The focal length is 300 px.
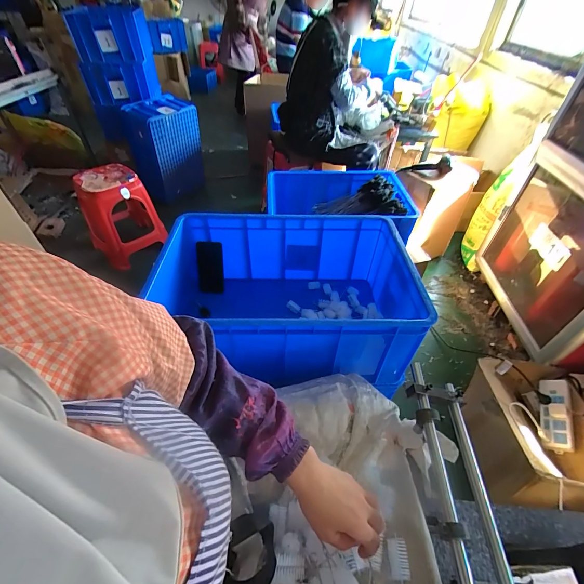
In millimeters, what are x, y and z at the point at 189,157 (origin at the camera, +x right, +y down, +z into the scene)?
(-846, -1107, 2496)

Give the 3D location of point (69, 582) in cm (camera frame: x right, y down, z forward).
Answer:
(-8.8, 11.5, 12.0)

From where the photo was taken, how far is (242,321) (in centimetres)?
59.4

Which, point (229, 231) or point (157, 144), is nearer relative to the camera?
point (229, 231)

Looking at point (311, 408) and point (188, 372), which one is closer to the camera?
point (188, 372)

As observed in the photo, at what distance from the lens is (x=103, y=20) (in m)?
1.927

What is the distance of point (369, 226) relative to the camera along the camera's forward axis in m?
0.899

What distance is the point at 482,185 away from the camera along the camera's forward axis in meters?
2.304

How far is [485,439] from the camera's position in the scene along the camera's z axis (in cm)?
94.9

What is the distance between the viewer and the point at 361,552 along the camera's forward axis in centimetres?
37.5

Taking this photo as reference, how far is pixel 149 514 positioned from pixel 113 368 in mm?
87

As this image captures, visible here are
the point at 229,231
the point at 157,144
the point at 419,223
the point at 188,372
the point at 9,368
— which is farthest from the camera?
the point at 157,144

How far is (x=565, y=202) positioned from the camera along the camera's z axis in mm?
1420

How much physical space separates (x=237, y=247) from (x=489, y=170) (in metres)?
2.229

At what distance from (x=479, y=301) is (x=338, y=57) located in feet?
4.861

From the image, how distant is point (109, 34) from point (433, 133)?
2.116 metres

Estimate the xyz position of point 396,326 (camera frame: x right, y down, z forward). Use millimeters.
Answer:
(206, 68, 595)

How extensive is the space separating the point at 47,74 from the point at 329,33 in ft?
6.332

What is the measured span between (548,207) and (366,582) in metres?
1.786

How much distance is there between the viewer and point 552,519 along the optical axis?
0.461m

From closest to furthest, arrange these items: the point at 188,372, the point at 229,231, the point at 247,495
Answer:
the point at 188,372 → the point at 247,495 → the point at 229,231

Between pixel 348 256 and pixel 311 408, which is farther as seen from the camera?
pixel 348 256

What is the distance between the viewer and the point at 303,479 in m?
0.368
